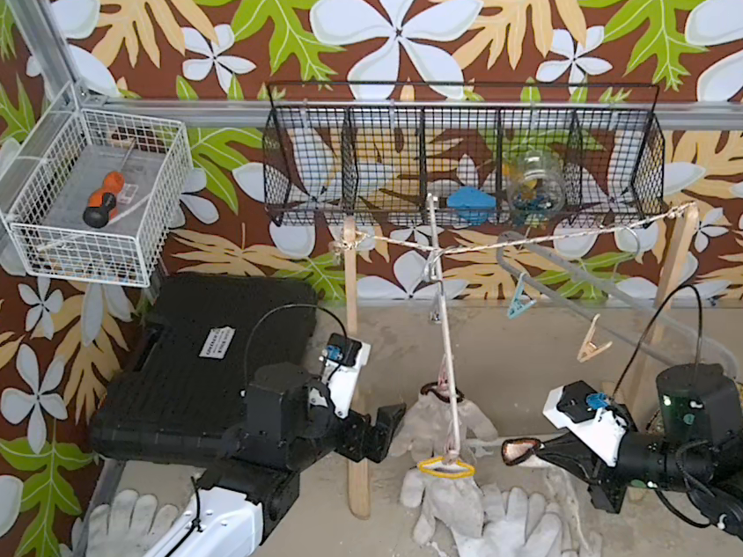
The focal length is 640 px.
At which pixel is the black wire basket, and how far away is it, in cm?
(397, 152), 100.9 cm
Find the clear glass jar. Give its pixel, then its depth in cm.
(539, 192), 100.2 cm
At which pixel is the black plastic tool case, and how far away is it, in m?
(183, 381), 1.034 m
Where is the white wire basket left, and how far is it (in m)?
(96, 193), 0.816 m
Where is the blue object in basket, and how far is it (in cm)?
(468, 203), 95.9 cm
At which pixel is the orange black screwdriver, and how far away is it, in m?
(103, 204), 0.811 m
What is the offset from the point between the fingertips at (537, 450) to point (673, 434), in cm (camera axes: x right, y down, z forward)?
10.8, -3.3, -13.4
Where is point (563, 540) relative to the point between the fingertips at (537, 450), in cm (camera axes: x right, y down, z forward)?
6.3, 15.0, 17.5
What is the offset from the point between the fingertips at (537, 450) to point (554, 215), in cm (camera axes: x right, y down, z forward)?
5.7, -32.2, 21.9
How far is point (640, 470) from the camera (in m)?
0.642
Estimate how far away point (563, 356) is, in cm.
82.5
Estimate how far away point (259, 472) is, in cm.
62.8
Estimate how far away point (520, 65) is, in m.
0.907
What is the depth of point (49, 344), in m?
0.909
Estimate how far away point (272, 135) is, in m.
0.960
